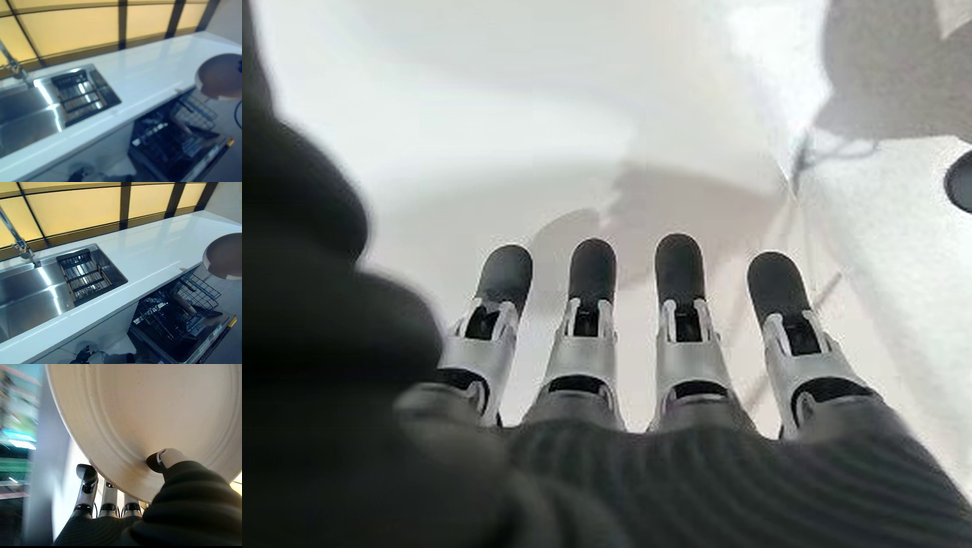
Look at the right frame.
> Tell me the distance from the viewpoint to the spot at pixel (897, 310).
50.5 cm
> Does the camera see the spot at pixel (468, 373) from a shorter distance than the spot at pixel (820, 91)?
yes
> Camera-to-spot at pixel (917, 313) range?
49.6 cm
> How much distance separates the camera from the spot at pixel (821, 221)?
52.9 cm
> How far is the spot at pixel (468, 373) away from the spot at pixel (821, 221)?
50.4 cm
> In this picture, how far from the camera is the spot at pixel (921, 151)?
48.1 cm
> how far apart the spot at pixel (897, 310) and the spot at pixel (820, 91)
22.5 cm
